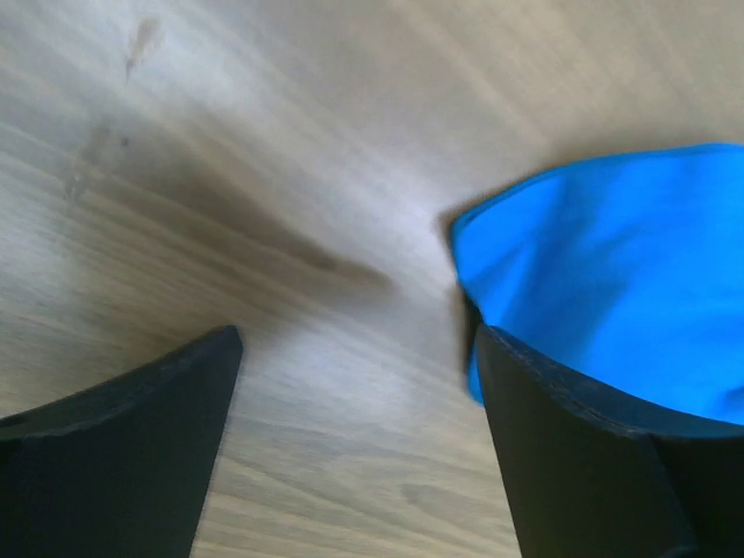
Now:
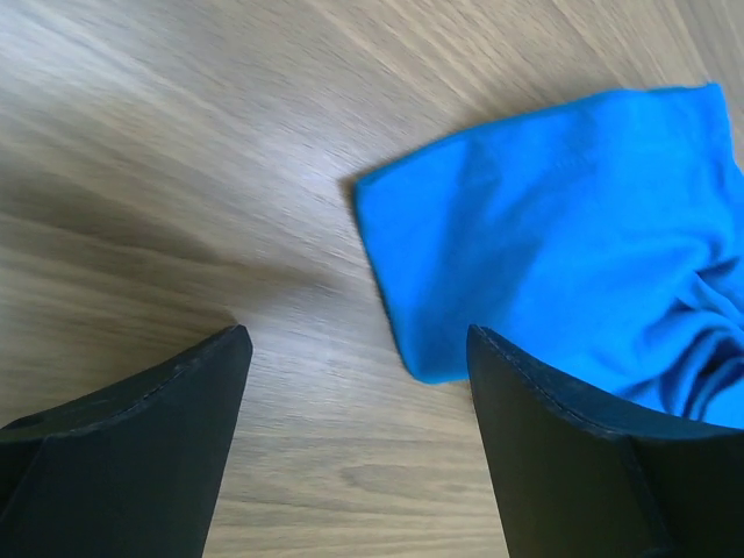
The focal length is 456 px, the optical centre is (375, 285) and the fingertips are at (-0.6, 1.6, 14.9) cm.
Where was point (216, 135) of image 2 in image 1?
[337, 149]
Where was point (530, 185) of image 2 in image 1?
[624, 225]
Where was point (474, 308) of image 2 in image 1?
[553, 339]
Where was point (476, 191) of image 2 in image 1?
[569, 225]
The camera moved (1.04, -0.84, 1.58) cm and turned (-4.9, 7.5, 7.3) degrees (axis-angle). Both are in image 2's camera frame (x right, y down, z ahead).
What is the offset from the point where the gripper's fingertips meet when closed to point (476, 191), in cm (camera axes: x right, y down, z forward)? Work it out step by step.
In image 1: (569, 225)
Lens distortion: too large to triangulate
Estimated depth: about 17.6 cm
Right of the camera = (x - centre x) * depth / focal length = (476 - 375) * 17.6 / 456 = 3.9 cm
Down from the camera = (y - centre y) * depth / focal length = (191 - 285) * 17.6 / 456 = -3.6 cm
From the fingertips = (right, down, depth) - fingertips = (3.9, -3.6, 17.6) - (-0.6, 1.6, 14.9) = (4.5, -5.2, 2.7) cm
Between the fingers? no
